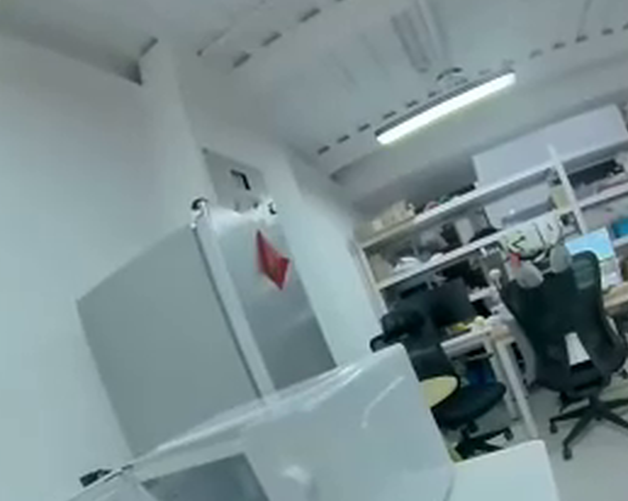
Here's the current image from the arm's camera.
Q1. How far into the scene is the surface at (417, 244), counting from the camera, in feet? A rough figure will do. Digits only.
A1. 13

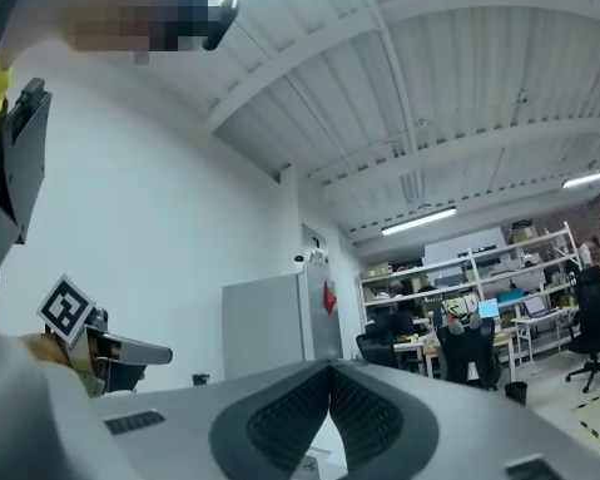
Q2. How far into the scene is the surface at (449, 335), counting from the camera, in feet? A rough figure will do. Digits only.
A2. 4

